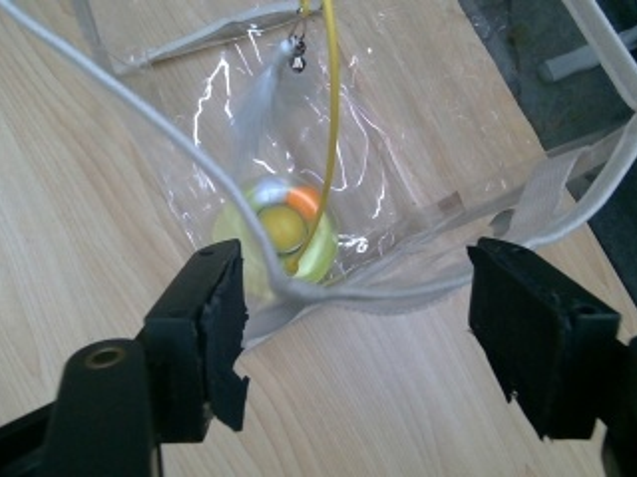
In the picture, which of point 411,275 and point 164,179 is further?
point 411,275

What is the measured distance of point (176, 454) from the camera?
0.30m

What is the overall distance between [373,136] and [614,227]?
1.18 metres

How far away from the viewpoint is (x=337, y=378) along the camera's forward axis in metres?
0.34

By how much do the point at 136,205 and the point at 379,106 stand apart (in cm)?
22.6

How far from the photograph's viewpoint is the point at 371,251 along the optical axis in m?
0.37

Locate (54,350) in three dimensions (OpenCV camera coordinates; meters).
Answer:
(-0.180, 0.077, 0.295)

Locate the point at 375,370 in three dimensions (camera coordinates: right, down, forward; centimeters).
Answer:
(4.6, 10.7, 34.9)

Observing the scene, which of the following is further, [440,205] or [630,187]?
[630,187]

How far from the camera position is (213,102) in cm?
35.7

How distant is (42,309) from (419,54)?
1.264ft

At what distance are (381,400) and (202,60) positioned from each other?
316 mm

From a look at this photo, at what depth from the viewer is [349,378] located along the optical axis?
1.123 ft

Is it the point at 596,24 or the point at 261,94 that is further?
the point at 261,94

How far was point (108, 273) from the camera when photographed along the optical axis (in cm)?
31.3

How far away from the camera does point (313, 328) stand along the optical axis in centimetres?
34.3

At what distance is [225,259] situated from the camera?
0.09m
